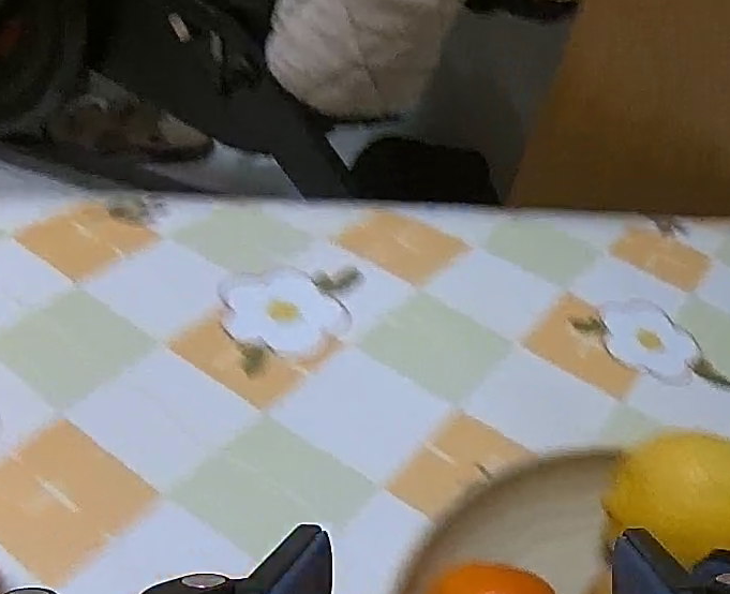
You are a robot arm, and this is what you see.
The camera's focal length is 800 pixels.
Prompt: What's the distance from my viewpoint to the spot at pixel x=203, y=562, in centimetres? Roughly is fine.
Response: ~25 cm

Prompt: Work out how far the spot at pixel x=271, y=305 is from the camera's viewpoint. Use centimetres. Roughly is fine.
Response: ~36 cm

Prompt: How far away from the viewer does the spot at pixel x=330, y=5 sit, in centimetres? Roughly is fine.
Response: ~69 cm

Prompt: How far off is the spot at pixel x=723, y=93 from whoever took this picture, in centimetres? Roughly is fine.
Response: ~54 cm

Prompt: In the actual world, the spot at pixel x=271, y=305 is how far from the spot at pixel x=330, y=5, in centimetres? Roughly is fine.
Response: ~43 cm

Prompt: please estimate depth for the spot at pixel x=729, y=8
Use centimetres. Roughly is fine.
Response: ~50 cm

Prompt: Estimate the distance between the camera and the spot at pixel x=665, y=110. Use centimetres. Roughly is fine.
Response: ~56 cm

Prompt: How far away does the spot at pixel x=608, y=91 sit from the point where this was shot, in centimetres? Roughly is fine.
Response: ~57 cm

